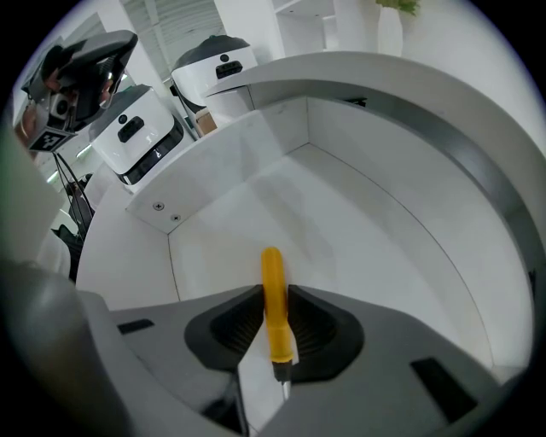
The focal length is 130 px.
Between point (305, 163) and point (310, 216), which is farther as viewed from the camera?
point (305, 163)

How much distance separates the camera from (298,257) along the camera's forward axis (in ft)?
0.415

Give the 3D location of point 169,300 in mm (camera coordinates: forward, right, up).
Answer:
(111, -127, -93)

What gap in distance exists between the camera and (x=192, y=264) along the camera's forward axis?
14.3 cm

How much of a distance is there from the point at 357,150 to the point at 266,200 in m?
0.139

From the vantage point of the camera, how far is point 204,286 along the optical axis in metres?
0.128

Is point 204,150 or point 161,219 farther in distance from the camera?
point 161,219

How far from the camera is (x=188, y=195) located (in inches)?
6.18

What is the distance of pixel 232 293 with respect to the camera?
0.085m

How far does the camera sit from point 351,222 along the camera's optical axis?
0.428ft

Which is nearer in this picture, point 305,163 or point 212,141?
point 212,141

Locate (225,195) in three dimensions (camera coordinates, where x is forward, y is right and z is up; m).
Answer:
(0.185, -0.077, 0.040)

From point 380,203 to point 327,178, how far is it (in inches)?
2.96

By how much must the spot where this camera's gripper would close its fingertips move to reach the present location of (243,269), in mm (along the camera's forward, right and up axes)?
(24, -28, 2)

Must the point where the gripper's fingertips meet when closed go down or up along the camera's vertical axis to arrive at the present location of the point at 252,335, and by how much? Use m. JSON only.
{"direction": "down", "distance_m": 0.043}

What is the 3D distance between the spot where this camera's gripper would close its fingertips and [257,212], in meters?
0.084

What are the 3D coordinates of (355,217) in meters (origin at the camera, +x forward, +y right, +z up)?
(0.132, 0.089, 0.005)

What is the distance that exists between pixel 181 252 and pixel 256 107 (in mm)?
221

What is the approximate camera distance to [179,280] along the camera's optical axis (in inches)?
5.32

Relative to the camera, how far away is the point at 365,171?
149mm

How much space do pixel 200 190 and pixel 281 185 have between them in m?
0.116

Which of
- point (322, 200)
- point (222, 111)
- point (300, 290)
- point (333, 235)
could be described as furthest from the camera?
point (222, 111)

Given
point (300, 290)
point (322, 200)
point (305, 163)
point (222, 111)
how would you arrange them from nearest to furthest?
point (300, 290), point (322, 200), point (305, 163), point (222, 111)

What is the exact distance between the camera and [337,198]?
0.147m

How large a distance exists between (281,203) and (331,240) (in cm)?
7.3

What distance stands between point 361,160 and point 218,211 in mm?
209

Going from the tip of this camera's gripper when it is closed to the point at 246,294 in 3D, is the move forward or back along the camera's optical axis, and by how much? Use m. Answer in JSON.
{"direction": "back", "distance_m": 0.020}
